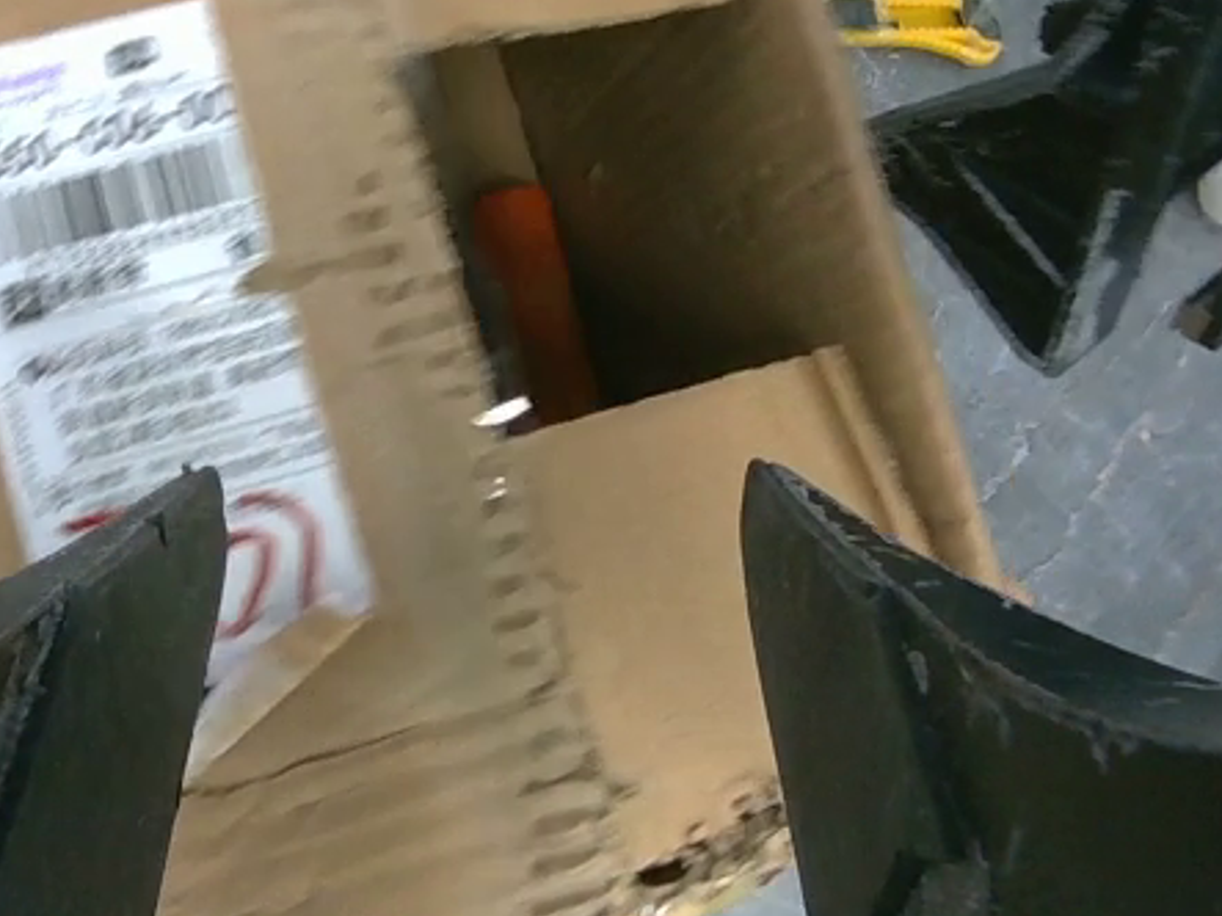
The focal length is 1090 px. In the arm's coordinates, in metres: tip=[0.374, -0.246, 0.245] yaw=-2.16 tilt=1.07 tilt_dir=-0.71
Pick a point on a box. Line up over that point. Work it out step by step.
Box: pixel (495, 776)
Going straight down, the gripper lands at: (431, 514)
Offset right in the image ≈ 0.011 m
Offset up in the image ≈ -0.045 m
Image right, in the arm's axes = (cos(yaw), sin(yaw)) = (cos(-2.16), sin(-2.16)) = (-0.556, -0.831)
Image up, in the arm's axes = (-sin(yaw), cos(yaw)) = (0.831, -0.556)
Move = offset right * image right + offset up * image up = 0.011 * (-0.556, -0.831) + (-0.045) * (0.831, -0.556) = (-0.044, 0.016) m
Goal = tip + move = (0.374, -0.246) + (-0.044, 0.016) = (0.330, -0.230) m
Length of the move = sqrt((-0.044)^2 + 0.016^2) = 0.047 m
Lined up before moving (within 0.02 m)? 0.047 >= 0.02, so no
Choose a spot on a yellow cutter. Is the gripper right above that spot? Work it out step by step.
Yellow cutter: pixel (942, 23)
Going straight down, the gripper lands at: (431, 514)
Offset right in the image ≈ 0.247 m
Offset up in the image ≈ 0.214 m
Image right, in the arm's axes = (cos(yaw), sin(yaw)) = (cos(-2.16), sin(-2.16)) = (-0.556, -0.831)
Image up, in the arm's axes = (-sin(yaw), cos(yaw)) = (0.831, -0.556)
Move = offset right * image right + offset up * image up = 0.247 * (-0.556, -0.831) + 0.214 * (0.831, -0.556) = (0.041, -0.324) m
Goal = tip + move = (0.374, -0.246) + (0.041, -0.324) = (0.415, -0.570) m
Length of the move = sqrt(0.041^2 + (-0.324)^2) = 0.327 m
Lined up (within 0.02 m)? 0.327 >= 0.02, so no
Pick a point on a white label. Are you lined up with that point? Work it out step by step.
White label: pixel (89, 169)
Going straight down, the gripper lands at: (431, 514)
Offset right in the image ≈ -0.059 m
Offset up in the image ≈ 0.057 m
Image right, in the arm's axes = (cos(yaw), sin(yaw)) = (cos(-2.16), sin(-2.16)) = (-0.556, -0.831)
Image up, in the arm's axes = (-sin(yaw), cos(yaw)) = (0.831, -0.556)
Move = offset right * image right + offset up * image up = -0.059 * (-0.556, -0.831) + 0.057 * (0.831, -0.556) = (0.080, 0.017) m
Goal = tip + move = (0.374, -0.246) + (0.080, 0.017) = (0.454, -0.229) m
Length of the move = sqrt(0.080^2 + 0.017^2) = 0.082 m
Lined up (within 0.02 m)? 0.082 >= 0.02, so no
